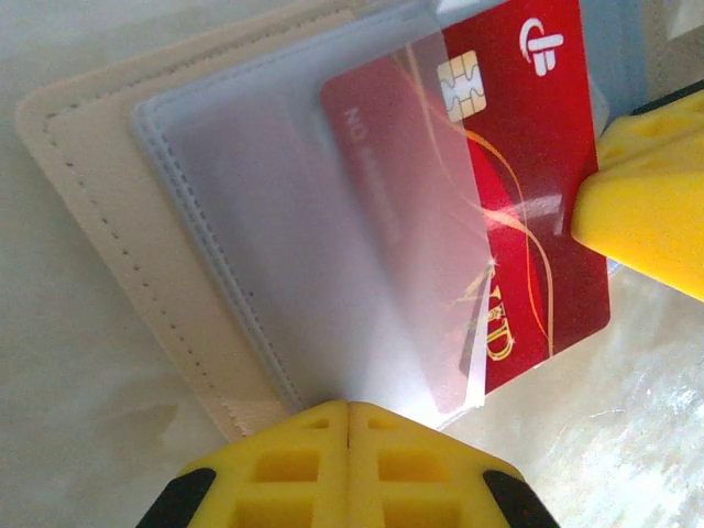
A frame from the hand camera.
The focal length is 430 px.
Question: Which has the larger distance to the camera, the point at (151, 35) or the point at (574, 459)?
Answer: the point at (574, 459)

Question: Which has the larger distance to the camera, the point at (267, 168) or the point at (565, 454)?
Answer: the point at (565, 454)

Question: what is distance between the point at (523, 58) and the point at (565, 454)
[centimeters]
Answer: approx. 14.1cm

